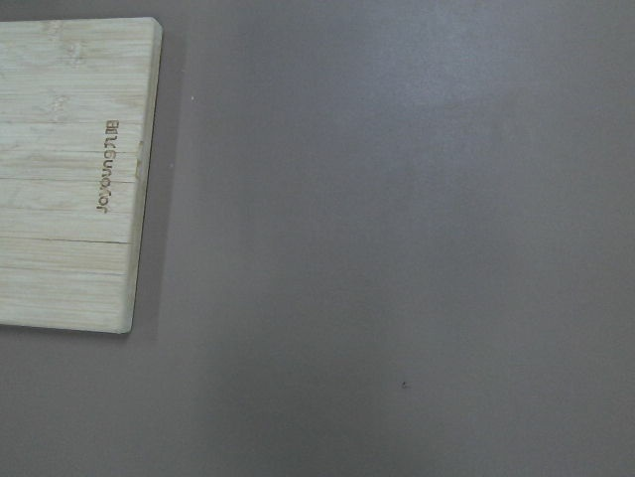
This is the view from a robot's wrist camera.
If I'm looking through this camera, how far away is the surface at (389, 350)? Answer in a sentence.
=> Measured from the camera, the surface at (389, 350) is 31.7cm away.
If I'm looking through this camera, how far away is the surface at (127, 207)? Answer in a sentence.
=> Measured from the camera, the surface at (127, 207) is 33.6cm away.
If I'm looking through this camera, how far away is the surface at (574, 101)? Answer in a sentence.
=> Measured from the camera, the surface at (574, 101) is 32.2cm away.
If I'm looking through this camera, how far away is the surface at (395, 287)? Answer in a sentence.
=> Measured from the camera, the surface at (395, 287) is 32.1cm away.
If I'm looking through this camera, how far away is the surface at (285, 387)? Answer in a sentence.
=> Measured from the camera, the surface at (285, 387) is 32.2cm away.
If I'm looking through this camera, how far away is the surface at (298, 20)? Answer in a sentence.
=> Measured from the camera, the surface at (298, 20) is 35.6cm away.
